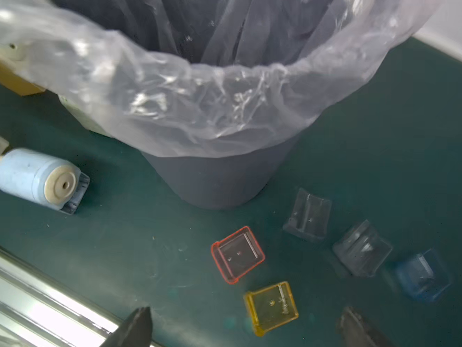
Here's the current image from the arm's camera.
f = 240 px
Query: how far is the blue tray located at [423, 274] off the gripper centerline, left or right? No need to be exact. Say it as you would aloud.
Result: right: twenty-eight centimetres
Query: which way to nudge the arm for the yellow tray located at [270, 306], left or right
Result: right
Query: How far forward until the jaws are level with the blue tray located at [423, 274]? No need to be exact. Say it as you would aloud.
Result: twenty-two centimetres
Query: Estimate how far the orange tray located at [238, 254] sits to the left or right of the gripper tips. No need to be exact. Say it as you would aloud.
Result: left: one centimetre
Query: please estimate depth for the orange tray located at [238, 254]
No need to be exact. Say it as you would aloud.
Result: thirty-five centimetres
